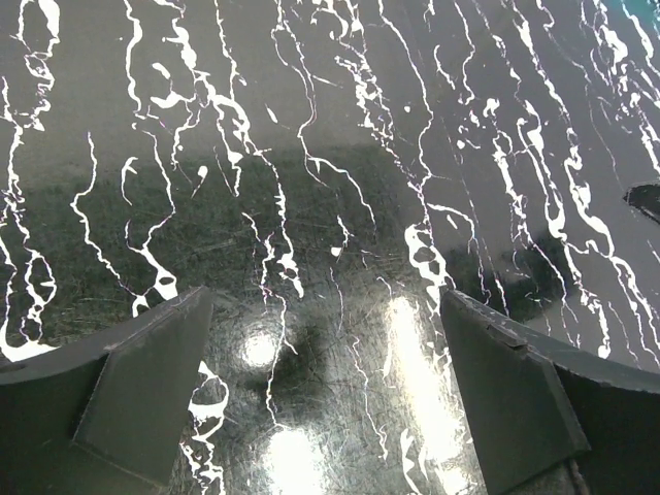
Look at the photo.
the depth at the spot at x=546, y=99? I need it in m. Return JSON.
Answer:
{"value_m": 0.350}
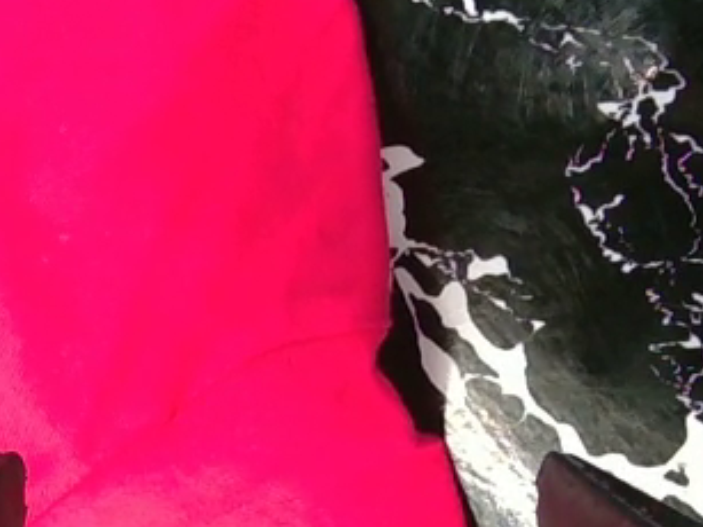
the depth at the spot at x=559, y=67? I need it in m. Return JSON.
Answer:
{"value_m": 0.158}
